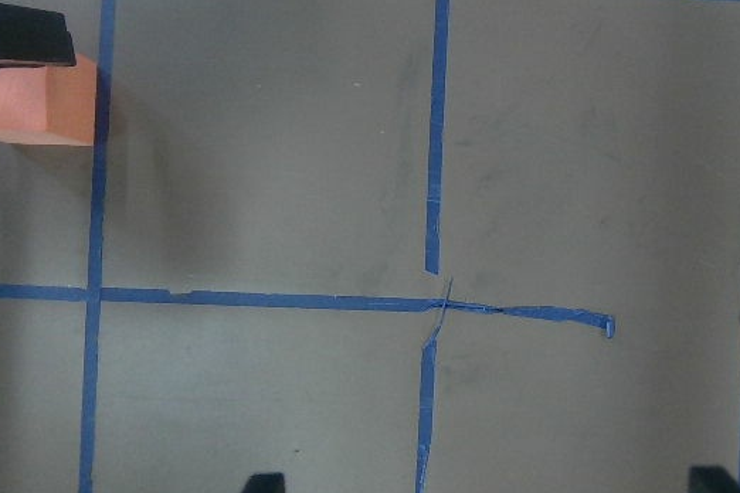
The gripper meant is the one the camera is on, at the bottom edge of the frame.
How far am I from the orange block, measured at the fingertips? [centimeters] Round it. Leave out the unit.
40
